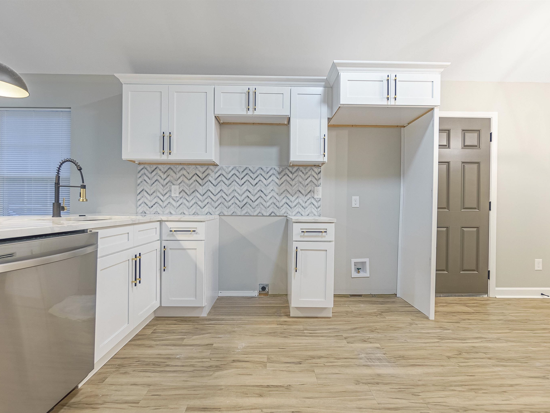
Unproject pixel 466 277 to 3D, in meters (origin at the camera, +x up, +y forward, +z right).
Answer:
(-0.81, 3.12, 2.18)

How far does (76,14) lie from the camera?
2.54 m

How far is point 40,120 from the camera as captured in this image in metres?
3.04

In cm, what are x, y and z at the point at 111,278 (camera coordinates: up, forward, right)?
(-43, 166, -98)

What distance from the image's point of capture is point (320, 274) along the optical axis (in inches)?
96.8

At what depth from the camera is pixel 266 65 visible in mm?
2953

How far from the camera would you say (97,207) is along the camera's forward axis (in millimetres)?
3026

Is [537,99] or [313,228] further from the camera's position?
[537,99]

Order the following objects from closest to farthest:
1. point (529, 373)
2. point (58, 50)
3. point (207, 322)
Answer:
point (529, 373)
point (207, 322)
point (58, 50)

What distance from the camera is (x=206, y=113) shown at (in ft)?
8.76

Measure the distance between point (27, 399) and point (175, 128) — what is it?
218 cm

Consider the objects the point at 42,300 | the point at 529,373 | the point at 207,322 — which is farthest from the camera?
the point at 207,322

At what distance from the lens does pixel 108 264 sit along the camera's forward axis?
162 centimetres

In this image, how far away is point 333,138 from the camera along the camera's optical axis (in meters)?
3.12

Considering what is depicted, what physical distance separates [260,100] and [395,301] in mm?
2496

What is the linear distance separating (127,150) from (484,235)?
391cm

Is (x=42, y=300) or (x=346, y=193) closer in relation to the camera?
(x=42, y=300)

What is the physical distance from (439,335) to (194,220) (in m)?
2.19

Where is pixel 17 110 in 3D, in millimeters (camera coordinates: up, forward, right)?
(1036, 3010, -2772)

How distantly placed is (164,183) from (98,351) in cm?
185

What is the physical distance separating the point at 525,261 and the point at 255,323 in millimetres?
3149

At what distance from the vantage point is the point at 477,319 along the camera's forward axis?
2.46 metres
